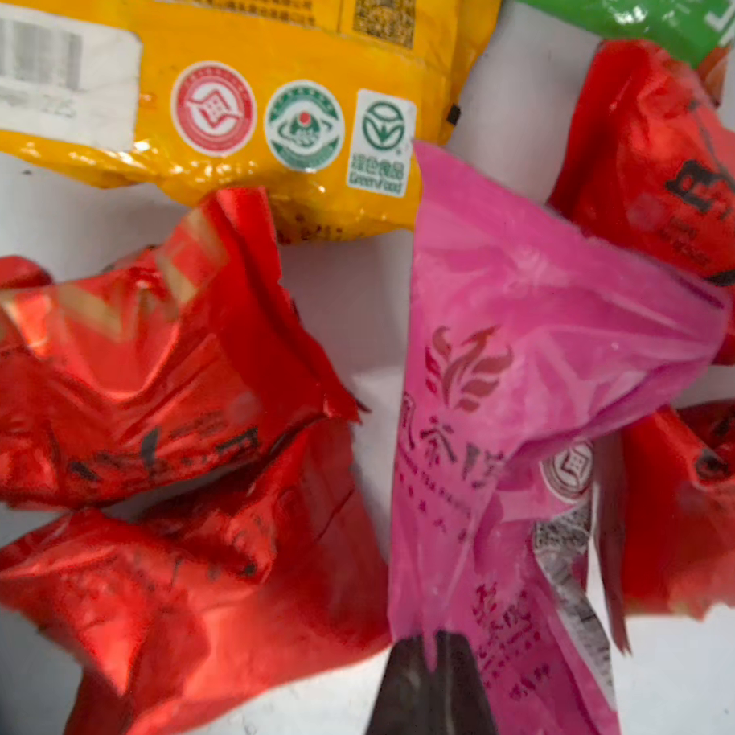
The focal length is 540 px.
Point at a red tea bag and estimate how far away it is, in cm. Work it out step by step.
Position in the image: (202, 605)
Opposite edges: (156, 506), (240, 703)
Span in the image = sqrt((240 - 156)^2 + (703 - 506)^2) = 214 px
Real span ≈ 4.3 cm
Distance from the camera = focal length * real span / span in the image = 540 * 4.3 / 214 = 10.9 cm
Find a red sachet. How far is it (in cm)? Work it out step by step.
Position in the image: (72, 393)
Opposite edges: (59, 284), (120, 499)
Span in the image = sqrt((120 - 59)^2 + (499 - 284)^2) = 223 px
Real span ≈ 4.1 cm
Distance from the camera = focal length * real span / span in the image = 540 * 4.1 / 223 = 9.9 cm
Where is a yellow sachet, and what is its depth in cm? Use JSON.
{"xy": [218, 31], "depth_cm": 9.9}
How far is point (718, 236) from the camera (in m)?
0.09
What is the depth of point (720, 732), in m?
0.15
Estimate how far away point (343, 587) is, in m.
0.12
